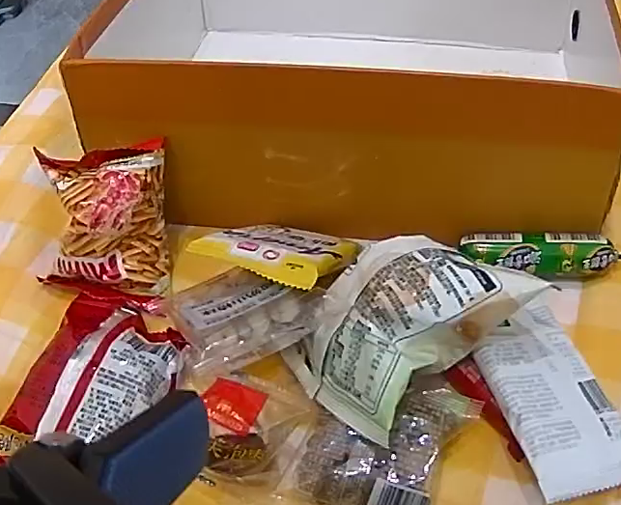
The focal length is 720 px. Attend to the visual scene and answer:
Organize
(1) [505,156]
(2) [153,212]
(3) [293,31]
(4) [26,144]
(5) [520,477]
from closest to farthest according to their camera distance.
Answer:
1. (5) [520,477]
2. (1) [505,156]
3. (2) [153,212]
4. (4) [26,144]
5. (3) [293,31]

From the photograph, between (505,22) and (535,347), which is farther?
(505,22)

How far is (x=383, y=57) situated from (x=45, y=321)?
0.988 ft

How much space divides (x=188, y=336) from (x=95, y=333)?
2.18 inches

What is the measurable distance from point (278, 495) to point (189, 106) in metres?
0.19

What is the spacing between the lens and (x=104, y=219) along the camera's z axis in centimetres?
36.1

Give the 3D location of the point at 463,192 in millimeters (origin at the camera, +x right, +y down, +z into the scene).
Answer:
(77, -31, 363)

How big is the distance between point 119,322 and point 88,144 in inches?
4.02

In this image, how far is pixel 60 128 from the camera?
1.608 ft

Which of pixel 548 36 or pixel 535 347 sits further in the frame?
pixel 548 36

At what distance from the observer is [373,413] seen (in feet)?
0.93

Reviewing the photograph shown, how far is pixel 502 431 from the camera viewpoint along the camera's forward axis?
31.6 cm

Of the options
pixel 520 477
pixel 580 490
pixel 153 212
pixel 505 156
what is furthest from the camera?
pixel 153 212

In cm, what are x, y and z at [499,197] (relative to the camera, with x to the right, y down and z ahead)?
(9.6, -2.8, 36.0)

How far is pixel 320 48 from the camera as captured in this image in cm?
53.2

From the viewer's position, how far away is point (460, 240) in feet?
1.27

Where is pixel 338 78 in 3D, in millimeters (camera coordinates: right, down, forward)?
(12, -79, 326)

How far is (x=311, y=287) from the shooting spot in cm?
31.6

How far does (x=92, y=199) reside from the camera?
0.36 metres

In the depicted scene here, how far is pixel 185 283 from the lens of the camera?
391 millimetres

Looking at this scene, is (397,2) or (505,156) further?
(397,2)

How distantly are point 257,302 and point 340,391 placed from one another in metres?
0.06

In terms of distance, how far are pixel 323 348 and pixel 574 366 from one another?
0.12 meters
